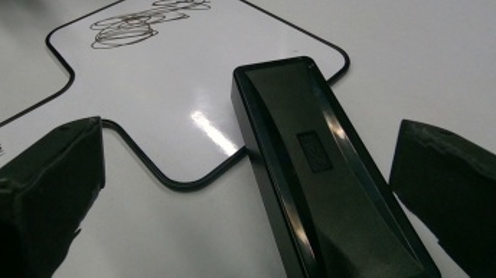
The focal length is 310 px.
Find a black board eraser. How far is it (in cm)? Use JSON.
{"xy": [345, 235], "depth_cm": 11.8}
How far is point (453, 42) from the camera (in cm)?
23.3
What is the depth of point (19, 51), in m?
0.265
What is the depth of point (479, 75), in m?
0.208
